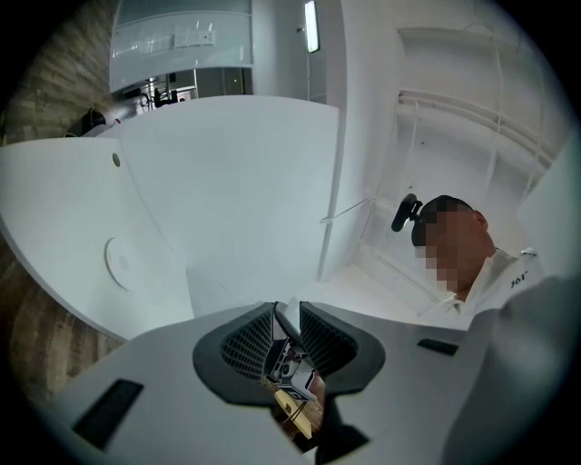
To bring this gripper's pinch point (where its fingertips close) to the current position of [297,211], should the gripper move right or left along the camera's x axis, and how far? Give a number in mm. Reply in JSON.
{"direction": "right", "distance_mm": 54}

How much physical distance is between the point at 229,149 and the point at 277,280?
51.62 inches

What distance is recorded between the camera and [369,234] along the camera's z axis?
222.6 cm

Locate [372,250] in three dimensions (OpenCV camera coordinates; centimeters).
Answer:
(149.0, 31.6, 224.2)

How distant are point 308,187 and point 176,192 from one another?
2.992 feet

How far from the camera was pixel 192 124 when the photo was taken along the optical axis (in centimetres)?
46.0

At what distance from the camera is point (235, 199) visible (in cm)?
78.9

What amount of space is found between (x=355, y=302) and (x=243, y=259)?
78.54 inches

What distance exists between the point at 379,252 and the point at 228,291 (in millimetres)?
2400

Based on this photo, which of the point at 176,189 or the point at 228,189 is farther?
the point at 228,189

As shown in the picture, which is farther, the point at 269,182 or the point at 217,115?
the point at 269,182

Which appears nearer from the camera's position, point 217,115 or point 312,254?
point 217,115

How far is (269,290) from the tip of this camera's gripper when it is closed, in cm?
152.3

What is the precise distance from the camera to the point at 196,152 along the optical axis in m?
0.536

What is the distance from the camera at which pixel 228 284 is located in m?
1.077

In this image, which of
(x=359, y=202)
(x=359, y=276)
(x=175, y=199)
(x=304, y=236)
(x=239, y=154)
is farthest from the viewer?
(x=359, y=276)

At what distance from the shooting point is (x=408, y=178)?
5.042 feet

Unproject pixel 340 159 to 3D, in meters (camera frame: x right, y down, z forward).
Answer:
(0.451, -0.652, 1.090)

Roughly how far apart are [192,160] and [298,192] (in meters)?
0.751

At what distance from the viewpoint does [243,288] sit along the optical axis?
121.4 centimetres

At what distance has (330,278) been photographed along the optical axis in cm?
234.3

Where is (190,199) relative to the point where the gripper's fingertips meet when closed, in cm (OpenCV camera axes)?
(-54.1, -23.2, 51.7)

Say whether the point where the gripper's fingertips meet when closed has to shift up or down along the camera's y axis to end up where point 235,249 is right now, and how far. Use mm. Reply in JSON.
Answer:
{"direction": "down", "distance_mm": 68}

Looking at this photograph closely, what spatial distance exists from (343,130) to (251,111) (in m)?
0.777

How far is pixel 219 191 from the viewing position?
706mm

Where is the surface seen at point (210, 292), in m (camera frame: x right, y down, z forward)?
(-0.664, 0.502, 0.993)

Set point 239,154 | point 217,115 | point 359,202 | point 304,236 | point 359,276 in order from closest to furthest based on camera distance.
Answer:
point 217,115 → point 239,154 → point 304,236 → point 359,202 → point 359,276
